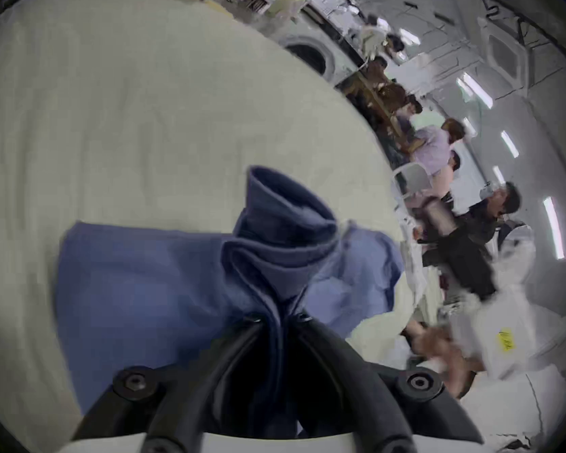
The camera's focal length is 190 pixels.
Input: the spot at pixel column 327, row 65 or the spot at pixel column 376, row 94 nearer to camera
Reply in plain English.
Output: The spot at pixel column 327, row 65 is in front.
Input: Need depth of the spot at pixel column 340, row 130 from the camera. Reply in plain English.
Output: 52.4 cm, roughly.
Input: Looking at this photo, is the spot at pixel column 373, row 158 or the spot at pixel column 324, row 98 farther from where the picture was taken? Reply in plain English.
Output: The spot at pixel column 373, row 158, I'd say.
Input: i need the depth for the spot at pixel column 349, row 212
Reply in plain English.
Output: Its depth is about 35.3 cm.
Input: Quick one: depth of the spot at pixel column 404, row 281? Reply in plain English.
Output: Around 51.5 cm.
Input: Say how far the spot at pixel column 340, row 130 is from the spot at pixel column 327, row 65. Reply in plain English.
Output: That's roughly 88.0 cm.
